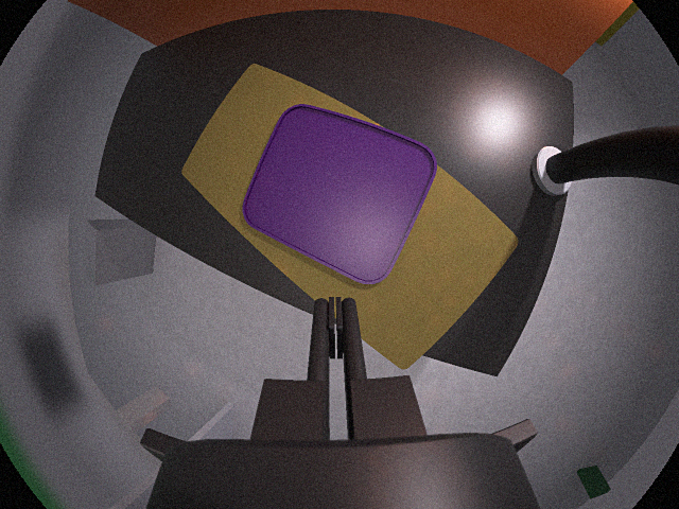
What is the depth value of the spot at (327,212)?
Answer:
Approximately 409 mm
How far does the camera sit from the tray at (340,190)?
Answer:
Approximately 400 mm
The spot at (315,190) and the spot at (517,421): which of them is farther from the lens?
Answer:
The spot at (517,421)
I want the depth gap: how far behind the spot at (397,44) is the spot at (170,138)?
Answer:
Approximately 150 mm
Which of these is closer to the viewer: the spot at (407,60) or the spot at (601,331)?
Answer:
The spot at (407,60)
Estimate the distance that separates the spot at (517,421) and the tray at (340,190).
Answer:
Approximately 1675 mm
